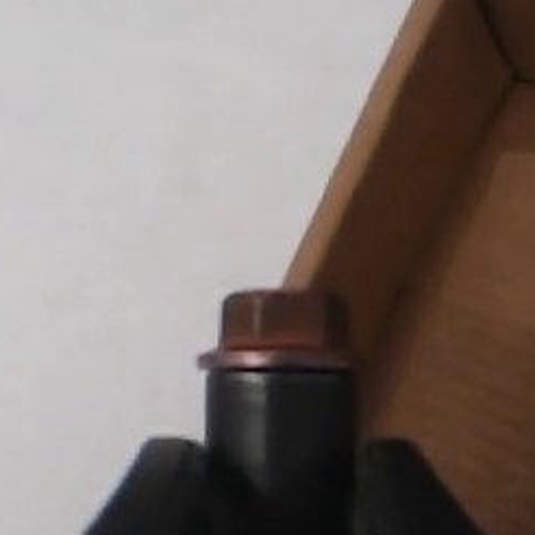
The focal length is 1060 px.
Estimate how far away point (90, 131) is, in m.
0.251
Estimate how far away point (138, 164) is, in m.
0.244
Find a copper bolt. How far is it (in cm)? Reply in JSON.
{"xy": [270, 327], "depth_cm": 11.1}
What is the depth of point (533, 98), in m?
0.218
